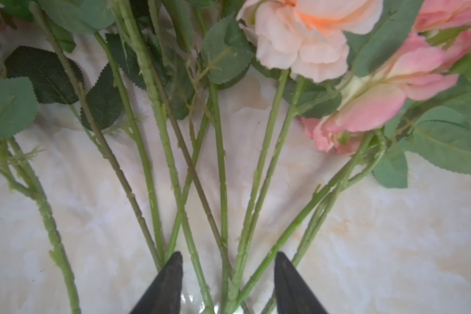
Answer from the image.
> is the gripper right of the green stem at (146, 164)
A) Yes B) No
A) Yes
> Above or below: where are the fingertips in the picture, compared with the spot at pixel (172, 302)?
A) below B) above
B) above
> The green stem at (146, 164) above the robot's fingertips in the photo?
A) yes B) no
A) yes
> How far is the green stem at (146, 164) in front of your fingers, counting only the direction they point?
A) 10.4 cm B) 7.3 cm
B) 7.3 cm
